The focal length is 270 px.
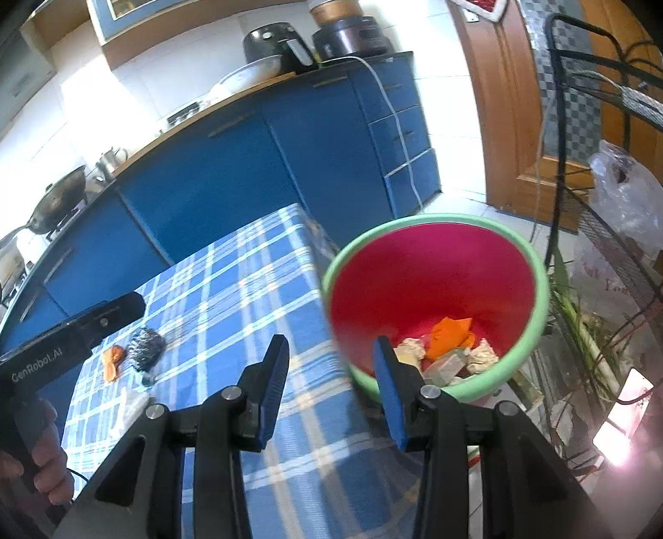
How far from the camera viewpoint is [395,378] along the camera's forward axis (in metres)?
0.09

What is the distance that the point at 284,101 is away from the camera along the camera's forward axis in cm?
69.6

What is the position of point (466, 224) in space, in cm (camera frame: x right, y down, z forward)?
(17.3, -5.8, 30.6)

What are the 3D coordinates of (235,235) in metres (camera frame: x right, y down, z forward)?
(-0.176, -0.063, 0.461)

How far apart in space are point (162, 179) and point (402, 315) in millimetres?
673

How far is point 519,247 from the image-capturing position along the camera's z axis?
23.3 cm

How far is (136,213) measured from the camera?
563 millimetres

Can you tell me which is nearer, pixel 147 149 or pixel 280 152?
pixel 147 149

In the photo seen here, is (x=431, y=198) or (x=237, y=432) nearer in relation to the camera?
(x=237, y=432)

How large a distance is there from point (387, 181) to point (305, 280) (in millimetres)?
917

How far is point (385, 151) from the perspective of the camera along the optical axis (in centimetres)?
101.2

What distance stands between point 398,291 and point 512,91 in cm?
91.7

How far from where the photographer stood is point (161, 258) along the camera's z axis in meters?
0.65

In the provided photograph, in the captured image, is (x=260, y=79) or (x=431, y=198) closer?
(x=260, y=79)

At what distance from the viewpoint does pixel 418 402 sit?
2.85 inches

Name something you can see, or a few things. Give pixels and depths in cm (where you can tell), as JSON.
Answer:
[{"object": "pale scrap", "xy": [131, 407], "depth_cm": 20.2}, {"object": "grey steel-wool ball", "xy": [145, 343], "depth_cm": 26.8}, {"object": "orange scrap", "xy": [110, 361]}, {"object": "blue plaid tablecloth", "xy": [230, 292], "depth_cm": 33.0}, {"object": "black wire rack", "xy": [559, 133]}]

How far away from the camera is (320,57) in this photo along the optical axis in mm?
883

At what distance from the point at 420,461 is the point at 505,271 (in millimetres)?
256
